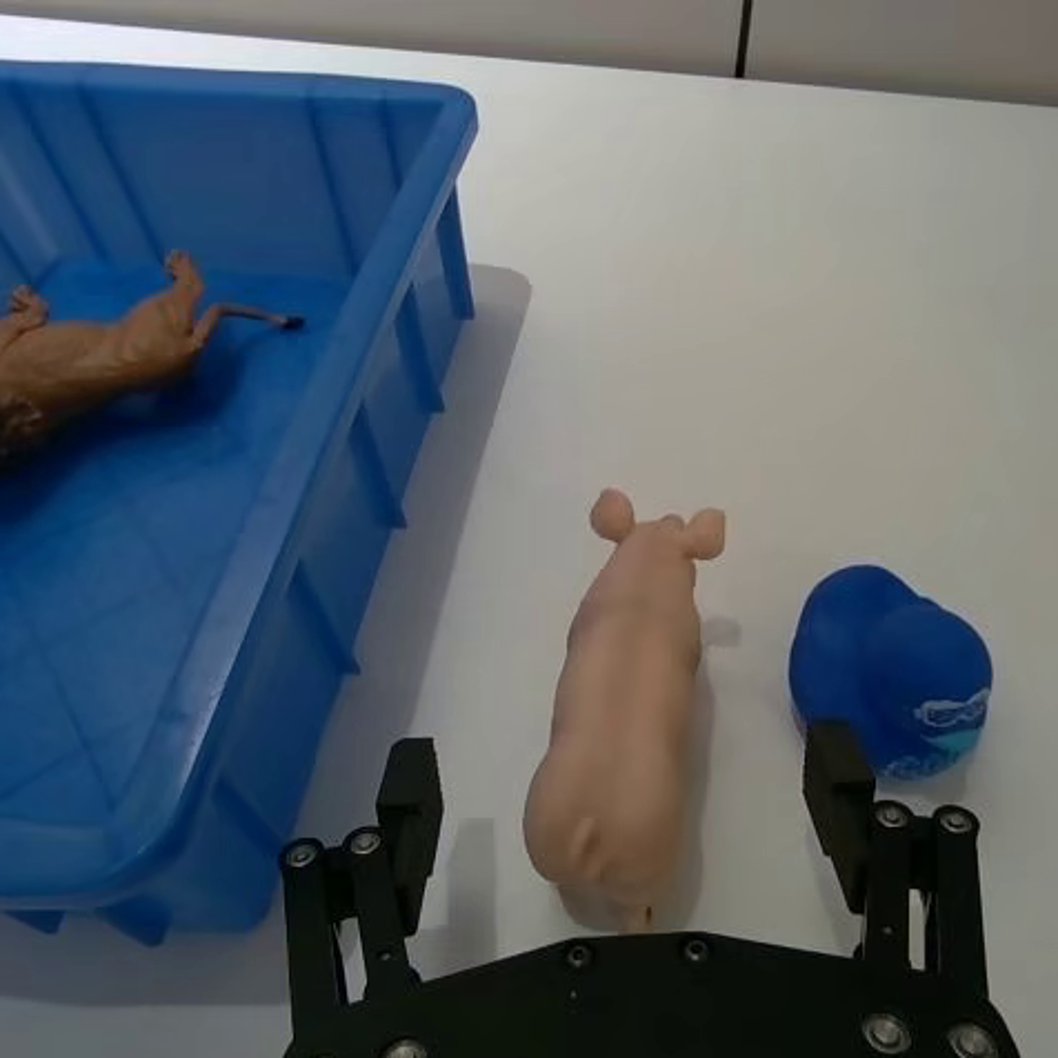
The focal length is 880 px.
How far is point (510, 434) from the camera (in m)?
0.27
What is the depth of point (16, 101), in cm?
27.1
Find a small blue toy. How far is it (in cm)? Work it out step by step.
Location: (883, 661)
Edge pixels: (801, 619), (979, 734)
Span in the image = sqrt((979 - 801)^2 + (734 - 619)^2) = 212 px
True span ≈ 4.6 cm
Depth = focal length * true span / span in the image = 880 * 4.6 / 212 = 19.1 cm
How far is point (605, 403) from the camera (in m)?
0.28
